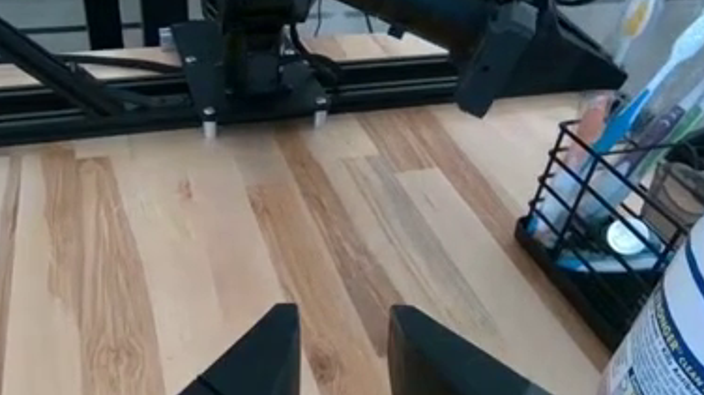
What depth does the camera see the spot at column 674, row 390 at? 7.9 in
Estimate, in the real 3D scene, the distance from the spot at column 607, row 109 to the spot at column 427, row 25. 5.4 in
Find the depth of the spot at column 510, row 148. 23.4 in
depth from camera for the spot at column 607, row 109 16.6 in
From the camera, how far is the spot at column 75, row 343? 13.9 in
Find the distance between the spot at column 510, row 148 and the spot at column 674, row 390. 16.1 in
